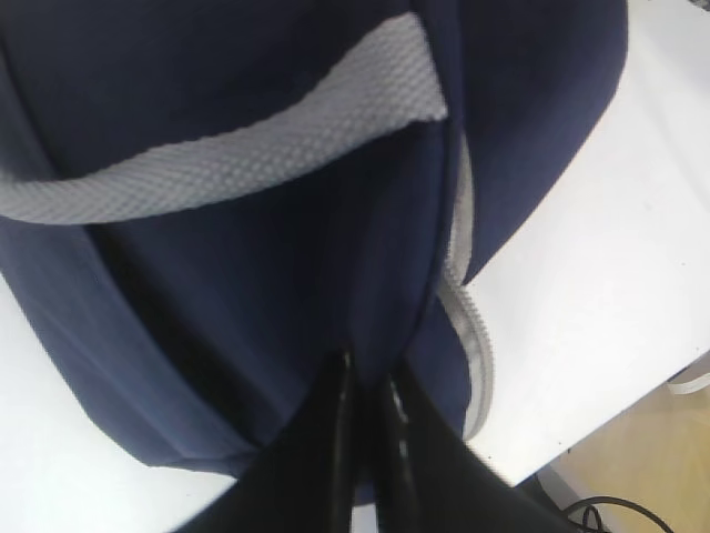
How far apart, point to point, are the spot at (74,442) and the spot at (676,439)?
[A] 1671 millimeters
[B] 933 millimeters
[A]
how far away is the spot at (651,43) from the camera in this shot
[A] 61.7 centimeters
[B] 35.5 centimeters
[B]
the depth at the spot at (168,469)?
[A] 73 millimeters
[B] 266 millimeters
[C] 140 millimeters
[B]
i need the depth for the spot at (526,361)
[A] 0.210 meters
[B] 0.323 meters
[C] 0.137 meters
[B]
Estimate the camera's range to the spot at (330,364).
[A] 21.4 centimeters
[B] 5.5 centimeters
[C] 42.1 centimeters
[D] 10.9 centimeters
[D]
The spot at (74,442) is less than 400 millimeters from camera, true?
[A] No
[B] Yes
[B]
